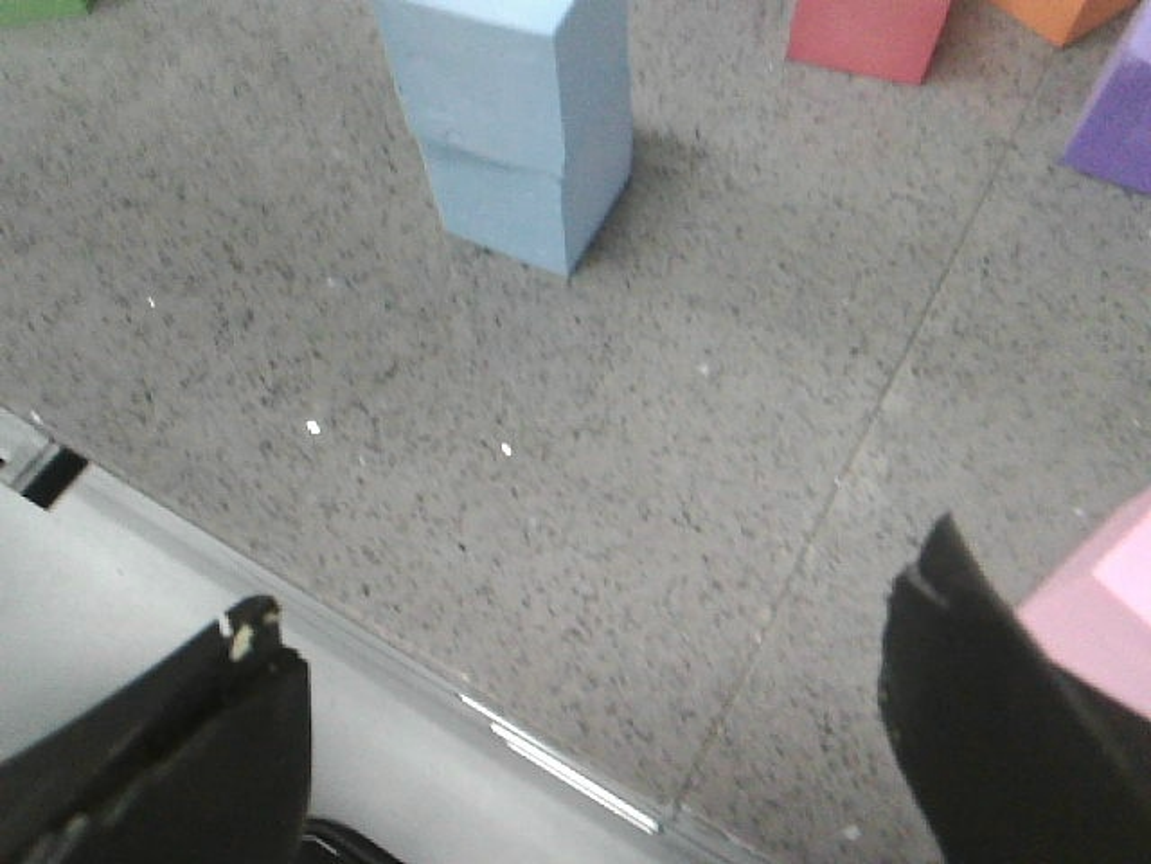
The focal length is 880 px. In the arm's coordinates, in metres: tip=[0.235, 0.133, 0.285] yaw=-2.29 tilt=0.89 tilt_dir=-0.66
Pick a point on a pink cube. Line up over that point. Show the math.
Pink cube: at (1088, 616)
Spot straight below the gripper: (635, 814)
Gap right in the image ~ 0.125 m
Gap up in the image ~ 0.042 m
Image right, in the arm's axes = (cos(yaw), sin(yaw)) = (cos(-2.29), sin(-2.29)) = (-0.659, -0.752)
Image up, in the arm's axes = (-sin(yaw), cos(yaw)) = (0.752, -0.659)
Move = gap right * image right + gap up * image up = 0.125 * (-0.659, -0.752) + 0.042 * (0.752, -0.659) = (-0.051, -0.122) m
New position = tip + move = (0.235, 0.133) + (-0.051, -0.122) = (0.184, 0.011) m
Distance to move = sqrt((-0.051)**2 + (-0.122)**2) = 0.132 m
Lined up already (within 0.02 m)? 0.132 >= 0.02, so no
